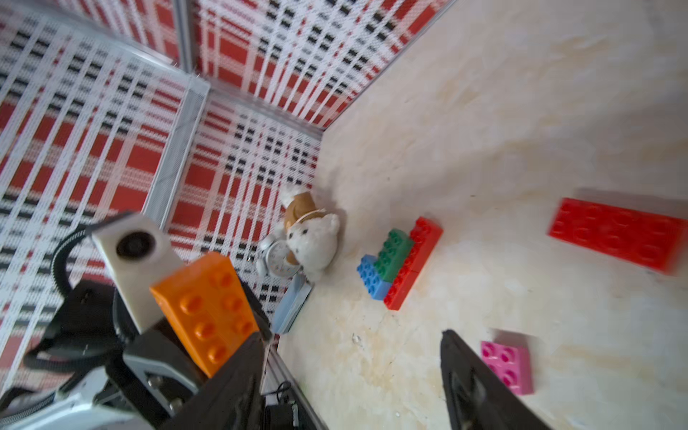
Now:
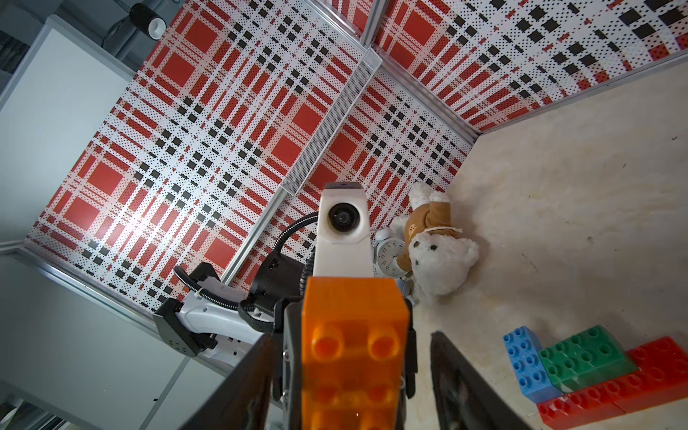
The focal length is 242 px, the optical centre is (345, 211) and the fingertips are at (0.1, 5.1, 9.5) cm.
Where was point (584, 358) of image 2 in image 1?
[390, 252]
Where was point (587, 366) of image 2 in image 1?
[393, 255]
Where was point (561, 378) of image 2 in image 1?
[385, 273]
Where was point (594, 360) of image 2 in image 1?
[394, 250]
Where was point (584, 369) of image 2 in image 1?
[392, 259]
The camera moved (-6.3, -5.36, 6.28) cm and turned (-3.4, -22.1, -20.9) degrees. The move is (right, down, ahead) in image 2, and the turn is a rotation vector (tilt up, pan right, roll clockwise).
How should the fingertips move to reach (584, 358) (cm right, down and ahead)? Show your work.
Match in image 1: (390, 252)
Lens distortion: small
With the camera's turn undone = (390, 252) rotated by (3.4, 22.1, 20.9) degrees = (477, 276)
Disparity in x = 477 − 584 = -107 px
Pixels from centre = 477 − 345 = 132 px
Depth = (focal length × move right − pixels from centre × move ahead) ÷ disparity = (242 × (-6.3) − 132 × 6.28) ÷ (-107) = (-1524.6 − 828.96) ÷ (-107) = -2353.56 ÷ (-107) = 22.0 cm
Right of the camera ≈ 21.8 cm
Down from the camera ≈ 12.6 cm
Offset = (right, down, depth) − fingertips = (21.8, 12.6, 22.0) − (0.1, 5.1, 9.5) = (21.7, 7.5, 12.5) cm
Between the fingers? no
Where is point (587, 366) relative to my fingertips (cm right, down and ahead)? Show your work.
Match in image 1: (393, 255)
Lens distortion: small
With the camera's turn undone = (393, 255) rotated by (3.4, 22.1, 20.9) degrees = (480, 281)
Disparity in x = 480 − 587 = -107 px
Pixels from centre = 480 − 345 = 135 px
Depth = (focal length × move right − pixels from centre × move ahead) ÷ disparity = (242 × (-6.3) − 135 × 6.28) ÷ (-107) = (-1524.6 − 847.8) ÷ (-107) = -2372.4 ÷ (-107) = 22.2 cm
Right of the camera ≈ 22.3 cm
Down from the camera ≈ 13.4 cm
Offset = (right, down, depth) − fingertips = (22.3, 13.4, 22.2) − (0.1, 5.1, 9.5) = (22.2, 8.3, 12.7) cm
Between the fingers? no
